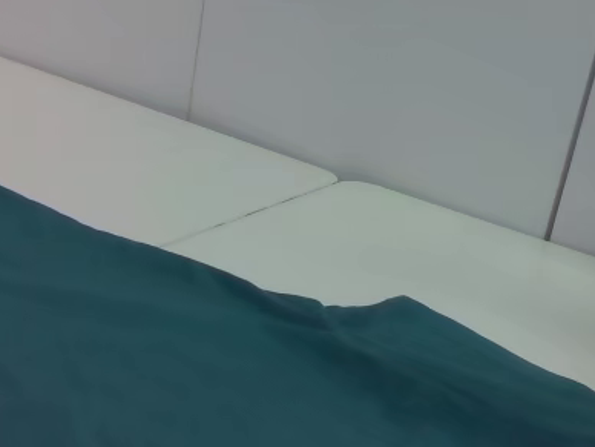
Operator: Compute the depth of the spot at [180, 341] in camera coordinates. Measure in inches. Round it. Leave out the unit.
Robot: 20
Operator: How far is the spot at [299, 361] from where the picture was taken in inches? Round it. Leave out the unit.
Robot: 20
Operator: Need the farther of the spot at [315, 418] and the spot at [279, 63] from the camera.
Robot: spot at [279, 63]
